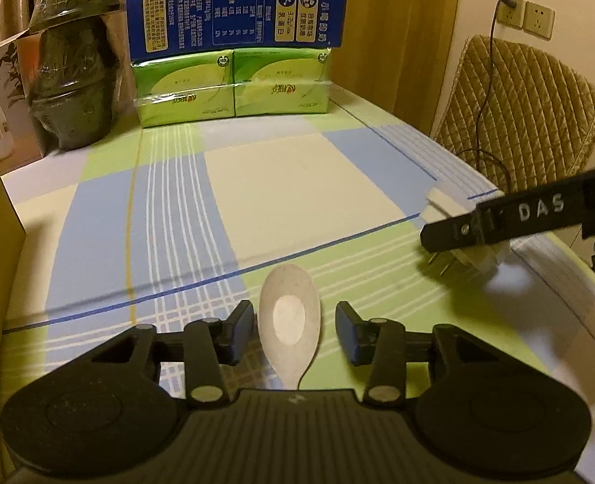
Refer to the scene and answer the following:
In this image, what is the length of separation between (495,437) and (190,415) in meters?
0.062

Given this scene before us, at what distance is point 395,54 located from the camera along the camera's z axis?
24.94 inches

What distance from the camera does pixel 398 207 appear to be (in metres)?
0.257

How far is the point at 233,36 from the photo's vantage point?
30.6cm

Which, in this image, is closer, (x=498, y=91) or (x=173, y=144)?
(x=173, y=144)

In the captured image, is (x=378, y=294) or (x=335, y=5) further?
(x=335, y=5)

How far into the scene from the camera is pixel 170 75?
12.32 inches

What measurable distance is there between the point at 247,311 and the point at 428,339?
0.082 meters

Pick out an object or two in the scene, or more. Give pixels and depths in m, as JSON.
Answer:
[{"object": "checked tablecloth", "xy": [261, 186], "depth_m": 0.266}, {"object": "blue carton", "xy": [237, 18], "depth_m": 0.291}, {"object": "black wrapped pot", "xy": [74, 88], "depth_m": 0.254}, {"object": "quilted chair", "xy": [522, 124], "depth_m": 0.535}, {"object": "night light", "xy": [483, 257], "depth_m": 0.161}, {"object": "white spoon", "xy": [288, 328], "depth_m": 0.154}]

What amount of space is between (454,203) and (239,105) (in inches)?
12.10

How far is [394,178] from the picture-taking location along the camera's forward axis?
0.292 metres

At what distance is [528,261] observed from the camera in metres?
0.215

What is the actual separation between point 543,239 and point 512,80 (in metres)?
0.546

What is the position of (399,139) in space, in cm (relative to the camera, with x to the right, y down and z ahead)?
(13.4, -13.3, 36.5)

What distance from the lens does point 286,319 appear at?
0.510 feet

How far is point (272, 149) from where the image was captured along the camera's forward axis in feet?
1.045

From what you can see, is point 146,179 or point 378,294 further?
point 146,179

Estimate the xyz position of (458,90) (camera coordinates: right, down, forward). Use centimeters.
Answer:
(43.5, -40.6, 66.1)
